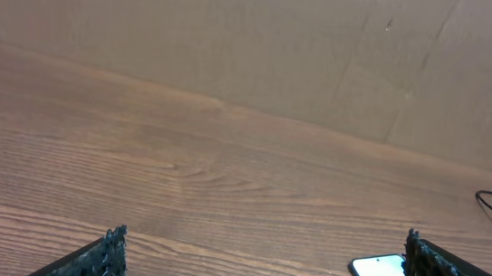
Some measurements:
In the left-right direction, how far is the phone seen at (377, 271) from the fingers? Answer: 11.9 cm to the right
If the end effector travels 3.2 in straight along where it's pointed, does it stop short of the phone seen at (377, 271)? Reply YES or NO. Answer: YES
